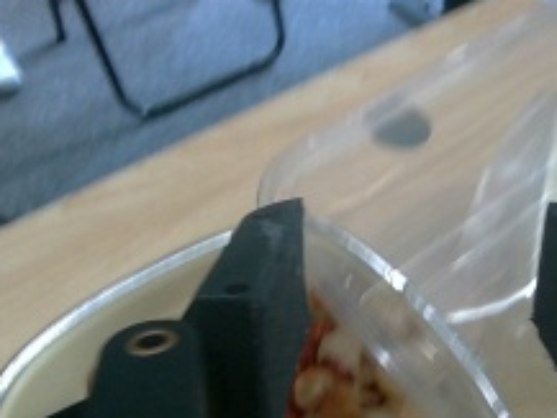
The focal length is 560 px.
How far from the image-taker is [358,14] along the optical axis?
1.567 meters

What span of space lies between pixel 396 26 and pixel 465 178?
124.7 cm

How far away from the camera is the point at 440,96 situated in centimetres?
44.5

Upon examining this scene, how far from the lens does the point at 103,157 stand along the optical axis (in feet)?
4.228

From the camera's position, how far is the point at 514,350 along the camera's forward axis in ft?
0.967

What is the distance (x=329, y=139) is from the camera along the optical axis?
420 millimetres

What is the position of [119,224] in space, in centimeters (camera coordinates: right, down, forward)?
(-10.1, 1.1, 38.6)

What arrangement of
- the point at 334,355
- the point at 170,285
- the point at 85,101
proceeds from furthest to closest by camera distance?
the point at 85,101
the point at 170,285
the point at 334,355

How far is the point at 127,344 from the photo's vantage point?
7.3 centimetres

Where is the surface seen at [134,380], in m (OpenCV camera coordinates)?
(-0.016, 0.020, 0.066)

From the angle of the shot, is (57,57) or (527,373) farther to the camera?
(57,57)

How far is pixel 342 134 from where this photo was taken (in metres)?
0.423

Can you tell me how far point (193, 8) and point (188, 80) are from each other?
29.9 centimetres

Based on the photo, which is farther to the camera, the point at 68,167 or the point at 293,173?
the point at 68,167

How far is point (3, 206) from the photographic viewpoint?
48.26 inches

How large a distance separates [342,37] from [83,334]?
1.419 metres

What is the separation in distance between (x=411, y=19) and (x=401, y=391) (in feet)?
4.976

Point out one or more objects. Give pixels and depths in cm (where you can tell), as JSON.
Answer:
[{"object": "clear plastic cup", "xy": [476, 398]}, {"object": "pale bowl", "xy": [42, 365], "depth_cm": 19.1}]
